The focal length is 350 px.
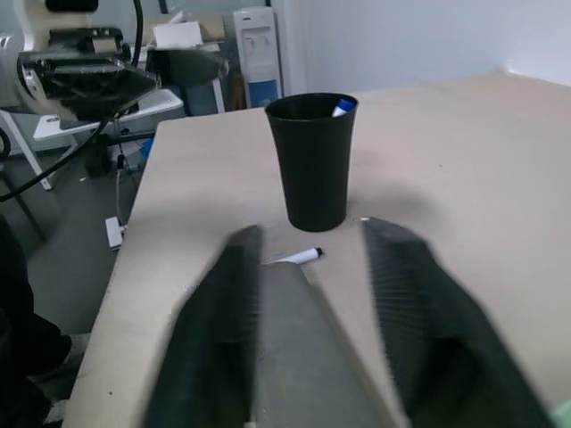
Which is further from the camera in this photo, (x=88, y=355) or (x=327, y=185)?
(x=327, y=185)

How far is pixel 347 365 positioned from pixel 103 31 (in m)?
0.302

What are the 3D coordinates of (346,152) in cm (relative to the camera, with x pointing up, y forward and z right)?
(5.4, 31.5, 5.8)

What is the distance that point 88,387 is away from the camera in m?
0.228

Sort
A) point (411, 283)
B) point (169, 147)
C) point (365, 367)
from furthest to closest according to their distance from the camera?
point (169, 147) → point (365, 367) → point (411, 283)

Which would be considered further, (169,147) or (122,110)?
(169,147)

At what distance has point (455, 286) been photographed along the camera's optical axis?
0.068m

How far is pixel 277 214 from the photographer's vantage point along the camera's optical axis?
380 millimetres

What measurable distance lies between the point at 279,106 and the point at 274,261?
14.9cm

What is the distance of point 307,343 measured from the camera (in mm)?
210

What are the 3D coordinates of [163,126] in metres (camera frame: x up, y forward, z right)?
(0.178, 0.718, -0.242)

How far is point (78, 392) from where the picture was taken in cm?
22.5

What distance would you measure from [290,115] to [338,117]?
79 mm

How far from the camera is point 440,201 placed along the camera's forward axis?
1.206 ft

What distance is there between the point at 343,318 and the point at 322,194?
117 millimetres

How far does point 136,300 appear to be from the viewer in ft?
0.954

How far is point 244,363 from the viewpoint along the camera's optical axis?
6.5 centimetres

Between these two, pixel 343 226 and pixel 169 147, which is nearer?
pixel 343 226

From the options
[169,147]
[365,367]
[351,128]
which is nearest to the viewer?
[365,367]

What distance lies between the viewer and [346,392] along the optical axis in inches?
7.24

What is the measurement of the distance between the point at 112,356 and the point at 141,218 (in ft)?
0.625

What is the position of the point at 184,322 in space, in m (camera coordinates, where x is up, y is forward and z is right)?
(-0.020, 0.065, -0.018)

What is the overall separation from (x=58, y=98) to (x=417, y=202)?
13.14 inches
